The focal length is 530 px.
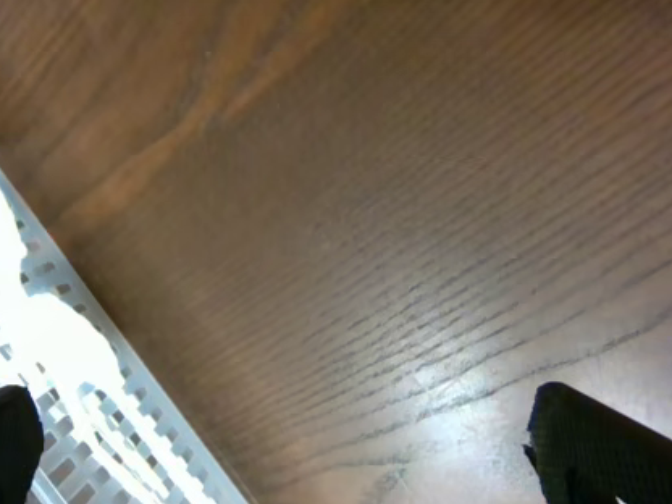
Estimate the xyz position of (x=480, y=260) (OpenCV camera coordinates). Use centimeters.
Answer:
(5.7, 0.3, 22.0)

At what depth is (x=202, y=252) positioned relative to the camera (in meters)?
0.248

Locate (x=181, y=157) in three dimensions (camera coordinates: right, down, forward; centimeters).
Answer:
(-7.2, -4.4, 23.5)

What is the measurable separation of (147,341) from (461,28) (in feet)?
0.688

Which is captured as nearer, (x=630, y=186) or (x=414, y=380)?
(x=630, y=186)

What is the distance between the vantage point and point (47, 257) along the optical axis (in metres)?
0.257

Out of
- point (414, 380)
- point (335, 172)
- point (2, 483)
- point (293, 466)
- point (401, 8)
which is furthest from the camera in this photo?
point (293, 466)

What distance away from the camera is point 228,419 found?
27.5 cm

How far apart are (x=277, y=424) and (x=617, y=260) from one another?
170mm

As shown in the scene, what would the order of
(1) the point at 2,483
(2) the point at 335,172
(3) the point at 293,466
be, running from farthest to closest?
(3) the point at 293,466 → (2) the point at 335,172 → (1) the point at 2,483

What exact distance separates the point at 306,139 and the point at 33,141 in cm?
14.6

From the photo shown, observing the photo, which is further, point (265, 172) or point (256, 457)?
point (256, 457)

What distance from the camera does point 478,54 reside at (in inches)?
7.73

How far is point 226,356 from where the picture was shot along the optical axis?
10.35 inches

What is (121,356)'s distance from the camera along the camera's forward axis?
0.874 feet

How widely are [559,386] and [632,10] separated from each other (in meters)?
0.149

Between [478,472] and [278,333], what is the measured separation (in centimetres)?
11.1

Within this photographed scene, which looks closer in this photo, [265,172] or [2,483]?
[2,483]

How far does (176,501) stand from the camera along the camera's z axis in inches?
9.72

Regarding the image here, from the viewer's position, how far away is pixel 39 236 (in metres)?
0.261

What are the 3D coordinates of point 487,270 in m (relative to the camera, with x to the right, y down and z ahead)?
(0.060, 0.007, 0.220)

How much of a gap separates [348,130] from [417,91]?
0.031 metres

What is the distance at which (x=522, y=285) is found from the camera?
0.219 m
